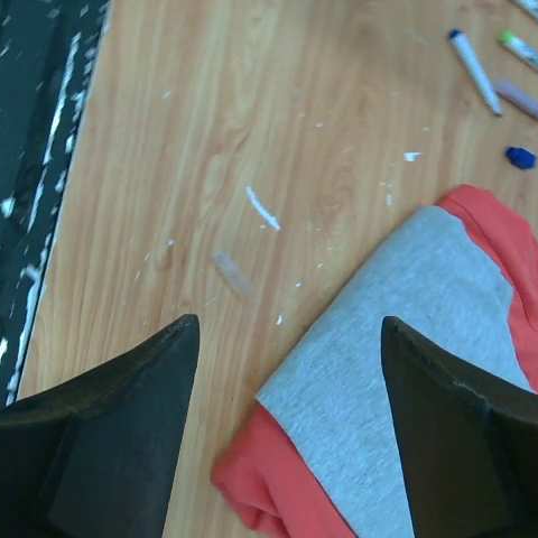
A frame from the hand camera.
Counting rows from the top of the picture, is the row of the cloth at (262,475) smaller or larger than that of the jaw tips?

Larger.

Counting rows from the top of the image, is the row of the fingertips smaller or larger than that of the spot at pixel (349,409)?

Smaller.

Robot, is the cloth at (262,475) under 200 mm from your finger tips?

Yes.

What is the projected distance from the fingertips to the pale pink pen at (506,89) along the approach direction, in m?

0.287 m.

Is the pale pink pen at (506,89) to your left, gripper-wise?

No.

